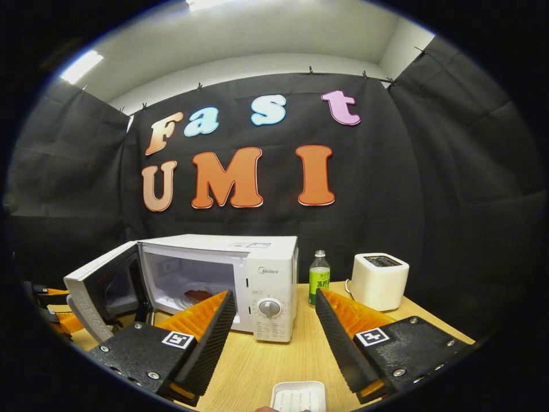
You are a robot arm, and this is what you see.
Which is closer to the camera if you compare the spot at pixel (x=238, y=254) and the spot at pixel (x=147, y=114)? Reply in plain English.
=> The spot at pixel (x=238, y=254) is nearer.
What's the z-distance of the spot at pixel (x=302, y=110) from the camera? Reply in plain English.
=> Roughly 0.802 meters from the viewpoint.
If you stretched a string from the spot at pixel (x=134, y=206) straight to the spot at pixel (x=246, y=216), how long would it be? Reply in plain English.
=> It comes to 0.754 meters.
